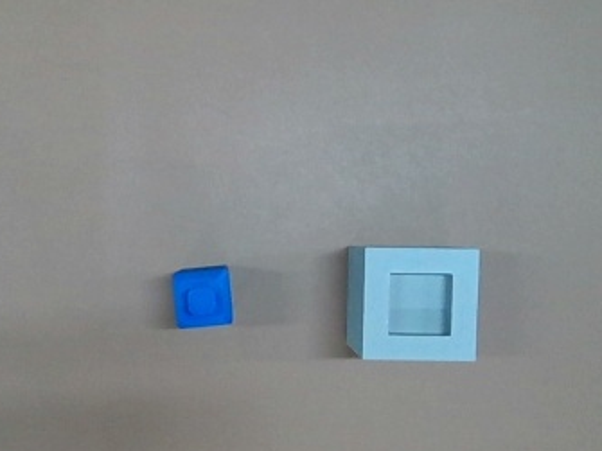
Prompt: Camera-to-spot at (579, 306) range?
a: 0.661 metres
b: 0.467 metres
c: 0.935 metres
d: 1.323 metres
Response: a

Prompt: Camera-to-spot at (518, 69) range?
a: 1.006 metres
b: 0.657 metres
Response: b

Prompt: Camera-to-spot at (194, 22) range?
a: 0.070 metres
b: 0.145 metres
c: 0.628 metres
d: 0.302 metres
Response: c

